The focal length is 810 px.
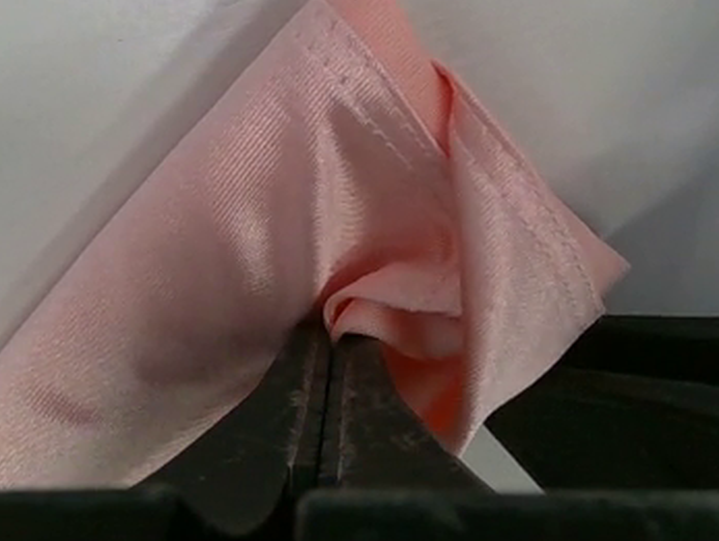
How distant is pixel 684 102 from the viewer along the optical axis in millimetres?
165

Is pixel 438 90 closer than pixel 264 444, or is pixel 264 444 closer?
pixel 264 444

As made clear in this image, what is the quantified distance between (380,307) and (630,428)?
4.8cm

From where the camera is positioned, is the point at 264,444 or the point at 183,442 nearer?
the point at 264,444

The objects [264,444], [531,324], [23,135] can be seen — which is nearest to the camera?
[264,444]

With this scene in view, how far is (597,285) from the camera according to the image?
15.1cm

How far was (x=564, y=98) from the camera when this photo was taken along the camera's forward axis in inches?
6.02

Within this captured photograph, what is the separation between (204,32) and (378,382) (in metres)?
0.06

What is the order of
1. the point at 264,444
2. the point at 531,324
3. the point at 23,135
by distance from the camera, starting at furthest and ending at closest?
the point at 531,324, the point at 23,135, the point at 264,444

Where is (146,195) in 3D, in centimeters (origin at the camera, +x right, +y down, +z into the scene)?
(-3.3, -1.2, 12.7)

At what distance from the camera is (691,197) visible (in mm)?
180

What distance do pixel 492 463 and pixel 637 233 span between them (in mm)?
66

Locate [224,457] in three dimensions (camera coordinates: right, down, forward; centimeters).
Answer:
(-1.4, 2.0, 8.7)

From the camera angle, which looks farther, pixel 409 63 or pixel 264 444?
pixel 409 63

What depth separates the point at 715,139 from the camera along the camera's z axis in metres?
0.17

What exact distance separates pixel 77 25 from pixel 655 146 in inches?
4.56

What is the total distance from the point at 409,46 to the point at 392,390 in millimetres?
55

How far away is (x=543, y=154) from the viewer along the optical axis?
15.7 centimetres

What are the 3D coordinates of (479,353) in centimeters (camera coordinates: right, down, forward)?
(2.1, 1.4, 14.1)

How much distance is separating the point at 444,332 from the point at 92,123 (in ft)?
0.23

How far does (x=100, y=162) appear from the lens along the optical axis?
12.4cm

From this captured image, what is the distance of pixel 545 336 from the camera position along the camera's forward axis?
0.484 ft

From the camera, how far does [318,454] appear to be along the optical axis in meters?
0.09
